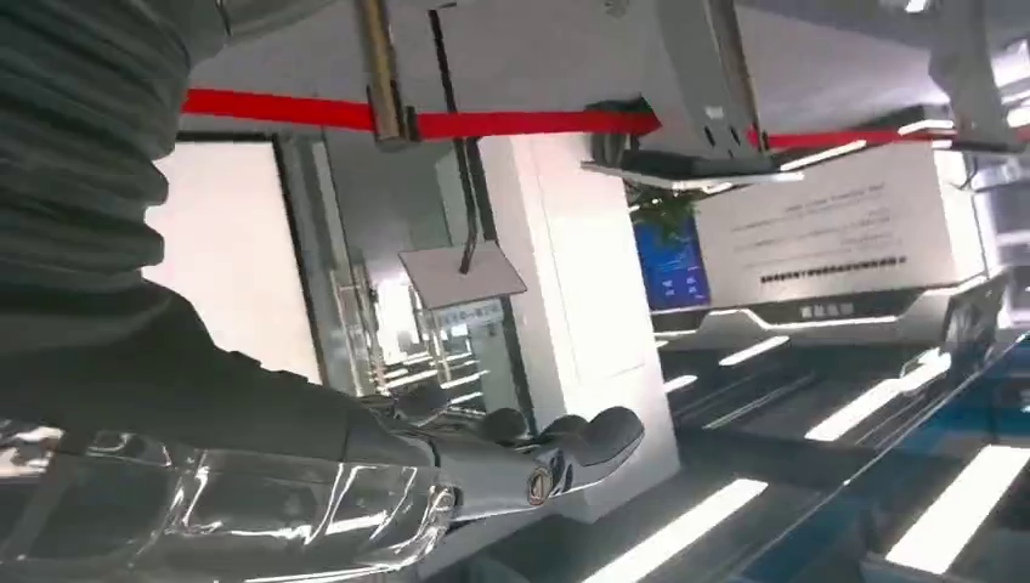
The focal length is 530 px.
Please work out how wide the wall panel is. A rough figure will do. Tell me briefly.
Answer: The wall panel: about 1.7 meters.
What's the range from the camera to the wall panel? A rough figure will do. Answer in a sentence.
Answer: I'd say 6.7 meters.
